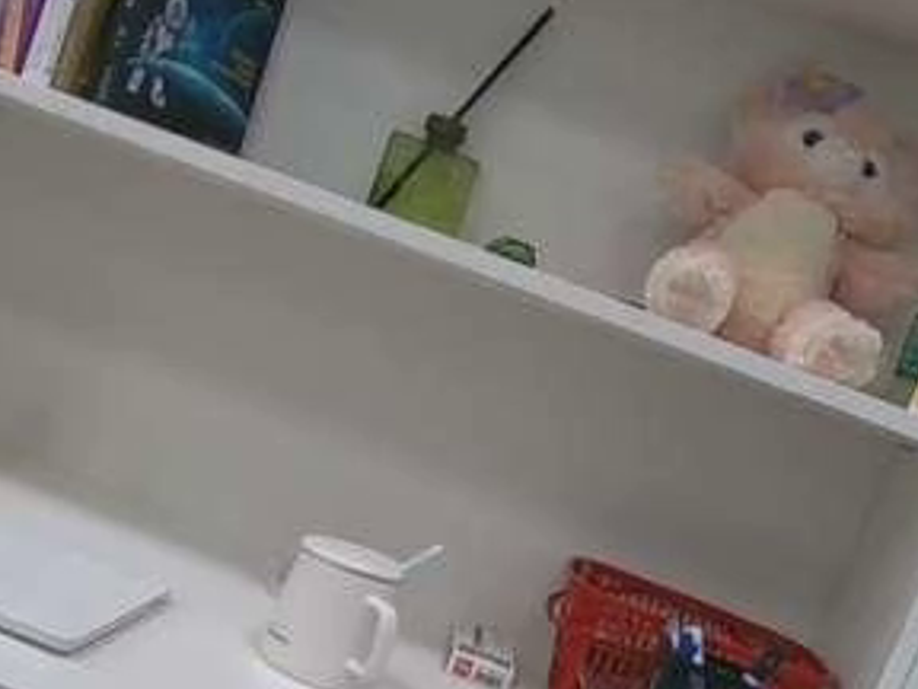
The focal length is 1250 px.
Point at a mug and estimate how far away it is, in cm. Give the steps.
Position in the image: (329, 636)
Edges: (308, 684), (367, 550)
Size in pixels = sqrt((367 - 308)**2 + (684 - 550)**2) = 146 px
Physical size ~ 10.4 cm
Distance from the camera = focal length * physical size / size in pixels = 1250 * 10.4 / 146 = 89.0 cm
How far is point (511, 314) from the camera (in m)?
1.132
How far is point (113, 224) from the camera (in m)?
1.225
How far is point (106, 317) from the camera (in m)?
1.237
